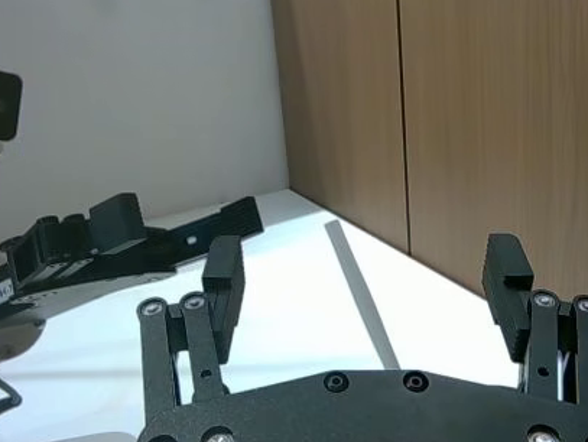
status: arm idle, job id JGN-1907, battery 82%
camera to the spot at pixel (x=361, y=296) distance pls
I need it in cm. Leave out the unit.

59.8

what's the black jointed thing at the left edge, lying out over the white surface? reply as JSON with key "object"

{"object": "another robot gripper"}

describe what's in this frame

A wrist or gripper camera view shows two dark gripper fingers over a bright white surface, with another black mechanical gripper on the left, a thin grey strip on the surface, and brown panels and a pale wall behind.

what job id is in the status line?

The job id is JGN-1907.

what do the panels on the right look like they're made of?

Wood or wood-effect board

